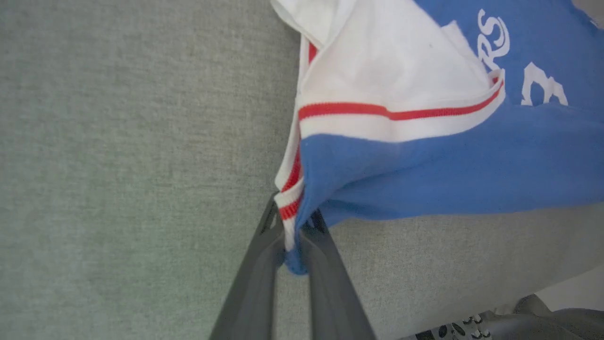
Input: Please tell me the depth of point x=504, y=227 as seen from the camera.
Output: 19.0 cm.
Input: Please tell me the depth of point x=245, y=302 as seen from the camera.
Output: 5.7 cm.
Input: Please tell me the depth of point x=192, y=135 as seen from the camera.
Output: 10.5 cm.
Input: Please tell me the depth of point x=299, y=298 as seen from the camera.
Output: 12.8 cm.
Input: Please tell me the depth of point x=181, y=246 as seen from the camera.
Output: 10.7 cm.
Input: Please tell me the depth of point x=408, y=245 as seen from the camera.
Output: 15.4 cm.
